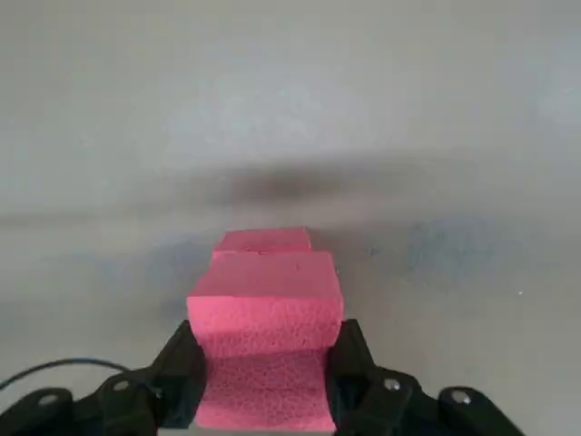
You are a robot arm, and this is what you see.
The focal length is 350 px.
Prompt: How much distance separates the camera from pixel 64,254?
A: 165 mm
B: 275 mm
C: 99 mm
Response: B: 275 mm

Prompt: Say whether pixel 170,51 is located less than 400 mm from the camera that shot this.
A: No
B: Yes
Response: B: Yes

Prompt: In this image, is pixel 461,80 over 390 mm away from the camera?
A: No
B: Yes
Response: A: No

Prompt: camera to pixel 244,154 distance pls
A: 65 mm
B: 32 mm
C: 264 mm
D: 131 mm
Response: C: 264 mm

